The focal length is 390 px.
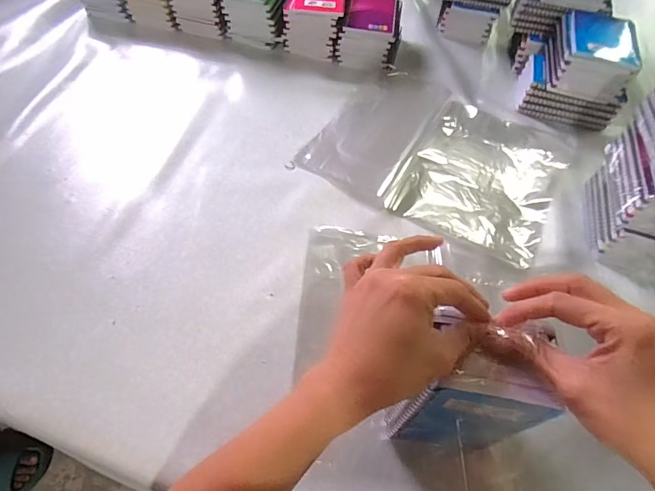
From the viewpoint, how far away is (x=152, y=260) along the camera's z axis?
42.8 centimetres

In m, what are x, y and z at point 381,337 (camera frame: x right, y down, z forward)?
(0.030, 0.054, 0.238)

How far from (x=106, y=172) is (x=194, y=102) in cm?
18.9

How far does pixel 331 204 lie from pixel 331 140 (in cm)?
12.2

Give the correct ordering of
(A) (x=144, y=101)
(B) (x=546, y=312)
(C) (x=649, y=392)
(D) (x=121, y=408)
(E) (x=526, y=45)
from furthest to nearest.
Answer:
(E) (x=526, y=45), (A) (x=144, y=101), (D) (x=121, y=408), (B) (x=546, y=312), (C) (x=649, y=392)

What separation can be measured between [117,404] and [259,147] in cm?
36.1

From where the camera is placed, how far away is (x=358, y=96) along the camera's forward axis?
0.625 meters

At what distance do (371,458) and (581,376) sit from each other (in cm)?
19.0

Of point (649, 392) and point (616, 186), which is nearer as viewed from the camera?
point (649, 392)

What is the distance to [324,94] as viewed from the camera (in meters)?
0.627

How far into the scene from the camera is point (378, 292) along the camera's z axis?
0.816ft

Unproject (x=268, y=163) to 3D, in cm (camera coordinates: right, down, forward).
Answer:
(-8.4, -11.5, 53.2)

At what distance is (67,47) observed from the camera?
0.625m

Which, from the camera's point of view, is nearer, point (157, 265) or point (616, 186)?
point (157, 265)

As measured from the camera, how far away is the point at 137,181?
19.06 inches

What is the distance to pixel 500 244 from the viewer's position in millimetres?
497

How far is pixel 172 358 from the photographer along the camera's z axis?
0.375 metres

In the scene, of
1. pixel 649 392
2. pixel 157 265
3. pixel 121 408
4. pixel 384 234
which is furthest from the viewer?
pixel 384 234

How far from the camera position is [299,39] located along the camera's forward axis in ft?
2.123

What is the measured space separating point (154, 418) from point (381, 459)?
8.01 inches

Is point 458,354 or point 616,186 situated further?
point 616,186

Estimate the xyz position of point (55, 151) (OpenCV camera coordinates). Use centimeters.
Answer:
(-36.7, -12.7, 48.5)

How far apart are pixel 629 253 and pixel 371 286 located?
0.398 meters
